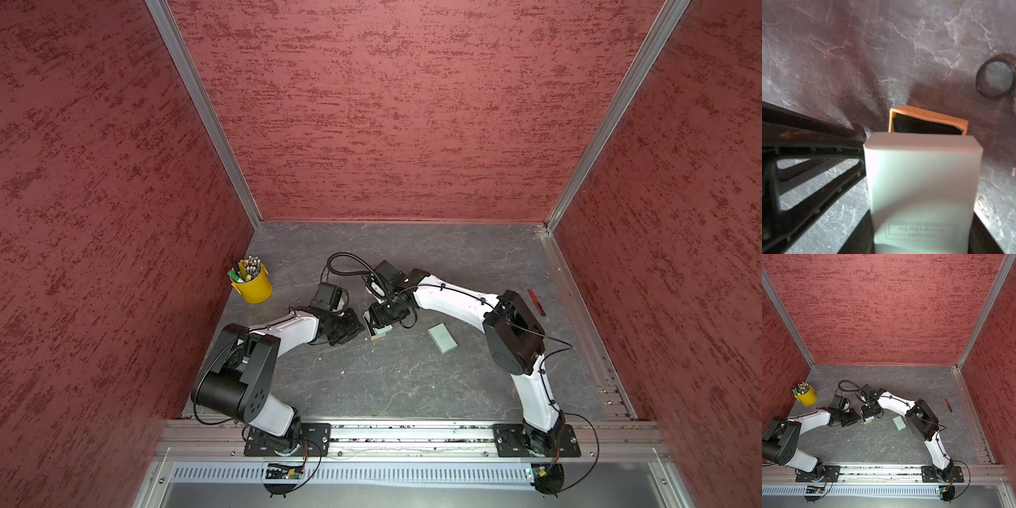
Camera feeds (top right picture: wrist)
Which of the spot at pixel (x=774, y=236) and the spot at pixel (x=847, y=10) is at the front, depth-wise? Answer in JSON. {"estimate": "spot at pixel (x=774, y=236)"}
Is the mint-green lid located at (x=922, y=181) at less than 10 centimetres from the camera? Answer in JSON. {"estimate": true}
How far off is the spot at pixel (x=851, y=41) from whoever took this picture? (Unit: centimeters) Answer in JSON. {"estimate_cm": 14.2}
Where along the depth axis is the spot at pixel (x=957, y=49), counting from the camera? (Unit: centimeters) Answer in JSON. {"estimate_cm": 10.7}
